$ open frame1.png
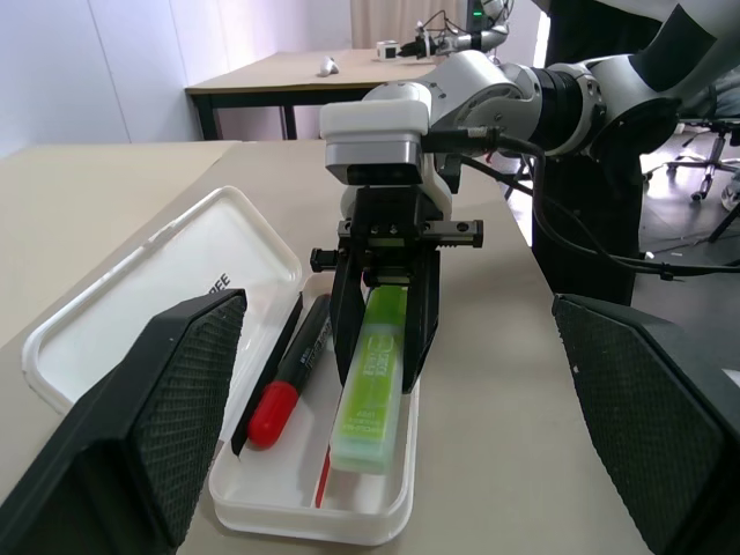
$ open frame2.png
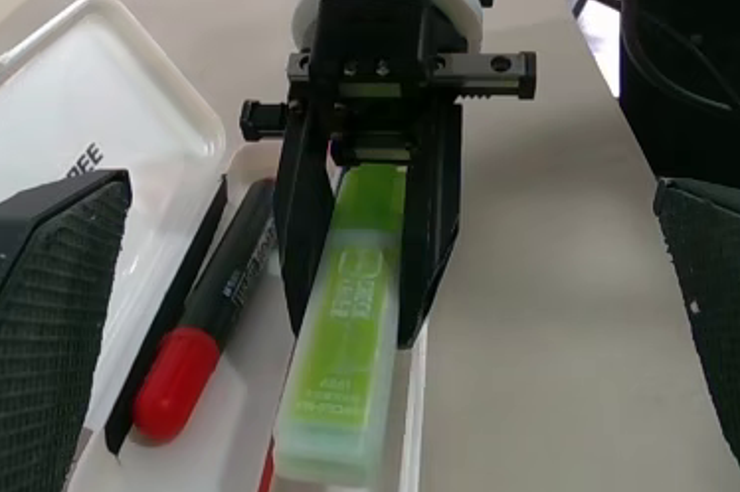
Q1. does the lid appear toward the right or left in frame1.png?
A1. Left

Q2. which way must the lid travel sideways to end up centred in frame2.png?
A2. Right

